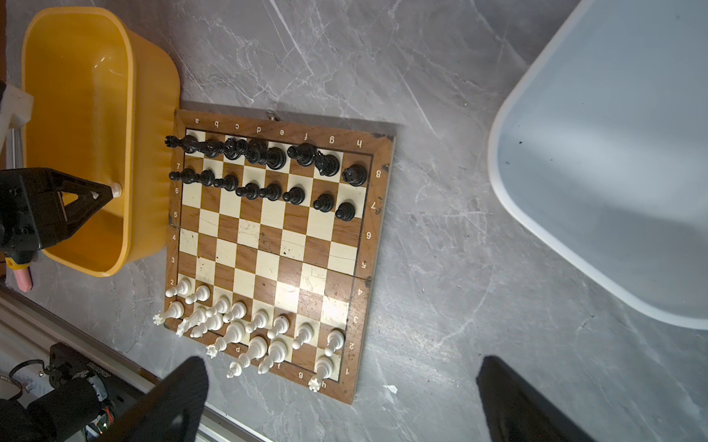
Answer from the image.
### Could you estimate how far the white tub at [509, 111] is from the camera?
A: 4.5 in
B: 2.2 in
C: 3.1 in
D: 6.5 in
D

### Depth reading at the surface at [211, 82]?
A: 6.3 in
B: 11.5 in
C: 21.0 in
B

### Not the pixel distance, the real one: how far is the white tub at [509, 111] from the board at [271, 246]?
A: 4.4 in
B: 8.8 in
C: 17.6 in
B

